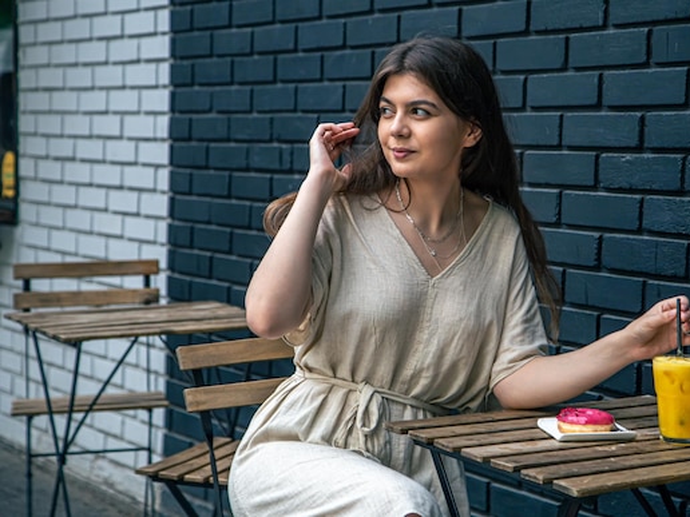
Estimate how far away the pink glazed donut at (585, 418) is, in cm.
269.7
